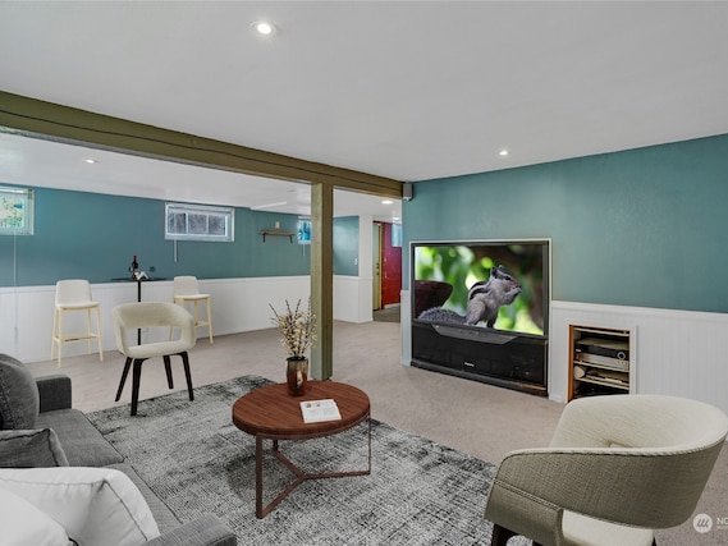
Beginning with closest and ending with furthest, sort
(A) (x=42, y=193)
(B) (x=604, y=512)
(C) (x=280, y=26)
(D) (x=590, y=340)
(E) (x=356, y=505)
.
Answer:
(B) (x=604, y=512) < (C) (x=280, y=26) < (E) (x=356, y=505) < (D) (x=590, y=340) < (A) (x=42, y=193)

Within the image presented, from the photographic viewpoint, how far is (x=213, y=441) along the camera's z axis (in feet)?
9.39

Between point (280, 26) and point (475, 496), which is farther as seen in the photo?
point (475, 496)

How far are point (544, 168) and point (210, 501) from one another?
3783mm

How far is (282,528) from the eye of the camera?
6.38 ft

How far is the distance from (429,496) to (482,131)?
2446mm

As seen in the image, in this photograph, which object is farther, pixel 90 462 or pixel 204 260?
pixel 204 260

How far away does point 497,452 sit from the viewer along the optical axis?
2667 millimetres

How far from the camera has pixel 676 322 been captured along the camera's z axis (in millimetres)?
3063

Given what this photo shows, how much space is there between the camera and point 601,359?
340cm

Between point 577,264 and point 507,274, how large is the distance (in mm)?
653

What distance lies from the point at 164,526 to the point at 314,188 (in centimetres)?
329

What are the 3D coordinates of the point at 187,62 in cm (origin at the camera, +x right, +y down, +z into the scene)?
(-85, -102, 197)

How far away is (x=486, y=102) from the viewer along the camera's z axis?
240 centimetres

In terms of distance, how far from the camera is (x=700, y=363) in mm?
2944

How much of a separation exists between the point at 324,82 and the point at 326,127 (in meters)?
0.76

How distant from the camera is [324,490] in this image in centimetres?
225

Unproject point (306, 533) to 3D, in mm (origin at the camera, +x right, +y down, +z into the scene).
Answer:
(-269, 1231, 1905)

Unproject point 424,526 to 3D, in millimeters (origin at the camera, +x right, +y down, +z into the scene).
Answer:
(292, 1219, 1921)

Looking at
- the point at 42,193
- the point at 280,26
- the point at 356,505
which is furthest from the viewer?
the point at 42,193

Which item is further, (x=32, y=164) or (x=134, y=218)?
(x=134, y=218)

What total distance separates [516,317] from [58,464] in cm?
363

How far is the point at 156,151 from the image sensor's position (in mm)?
2993
